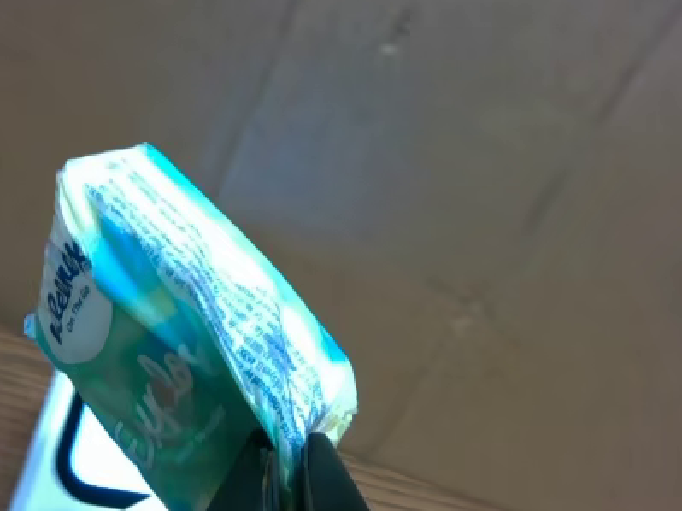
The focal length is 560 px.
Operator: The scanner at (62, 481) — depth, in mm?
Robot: about 175 mm
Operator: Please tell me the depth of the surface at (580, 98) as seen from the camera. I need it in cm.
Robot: about 24.7 cm
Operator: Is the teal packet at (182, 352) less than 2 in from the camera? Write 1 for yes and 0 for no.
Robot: 0
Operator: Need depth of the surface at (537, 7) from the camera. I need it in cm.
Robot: about 23.0 cm
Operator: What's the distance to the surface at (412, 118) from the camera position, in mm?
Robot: about 252 mm
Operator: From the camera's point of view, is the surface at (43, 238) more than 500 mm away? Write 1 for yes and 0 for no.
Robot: 0
